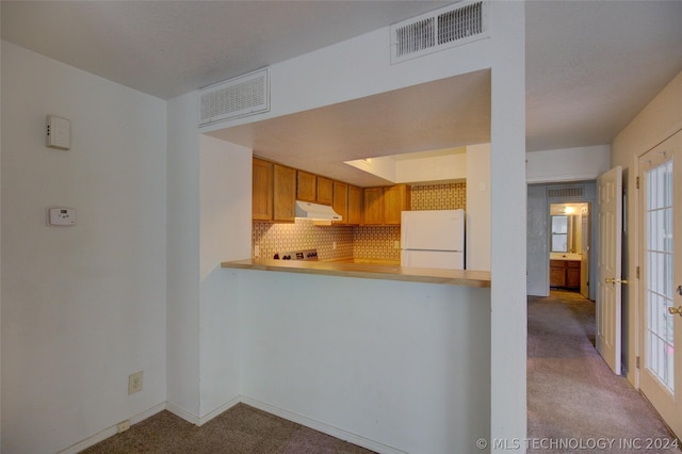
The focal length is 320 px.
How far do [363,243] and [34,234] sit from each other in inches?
162

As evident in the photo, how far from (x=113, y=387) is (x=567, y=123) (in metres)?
4.19

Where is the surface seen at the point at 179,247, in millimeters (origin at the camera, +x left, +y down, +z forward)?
(1183, 152, 2344)

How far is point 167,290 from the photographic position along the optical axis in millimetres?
2418

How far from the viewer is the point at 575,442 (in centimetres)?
206

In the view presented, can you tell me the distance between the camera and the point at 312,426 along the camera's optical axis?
2.17 meters

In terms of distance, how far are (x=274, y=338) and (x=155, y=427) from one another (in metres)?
0.97

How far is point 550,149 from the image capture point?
3.87m

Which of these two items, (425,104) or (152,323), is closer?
(425,104)

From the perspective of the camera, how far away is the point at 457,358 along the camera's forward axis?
5.60 feet

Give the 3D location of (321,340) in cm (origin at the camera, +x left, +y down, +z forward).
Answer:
(13, 76, 216)

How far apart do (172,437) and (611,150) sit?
16.1 feet

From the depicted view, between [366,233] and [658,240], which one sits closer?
[658,240]

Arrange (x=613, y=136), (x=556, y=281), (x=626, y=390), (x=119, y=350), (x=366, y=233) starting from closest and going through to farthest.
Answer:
(x=119, y=350) → (x=626, y=390) → (x=613, y=136) → (x=366, y=233) → (x=556, y=281)

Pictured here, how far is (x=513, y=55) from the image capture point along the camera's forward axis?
1.30 meters

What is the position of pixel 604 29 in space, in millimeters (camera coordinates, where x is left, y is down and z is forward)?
(-1310, -982, 1589)

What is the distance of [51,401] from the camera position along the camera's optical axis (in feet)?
6.03

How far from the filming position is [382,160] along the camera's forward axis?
13.8ft

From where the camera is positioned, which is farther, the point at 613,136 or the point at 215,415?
the point at 613,136

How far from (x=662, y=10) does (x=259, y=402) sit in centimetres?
325

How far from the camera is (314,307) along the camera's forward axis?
218 centimetres

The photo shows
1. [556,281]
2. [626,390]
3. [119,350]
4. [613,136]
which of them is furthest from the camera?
[556,281]

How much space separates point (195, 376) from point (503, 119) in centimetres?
244
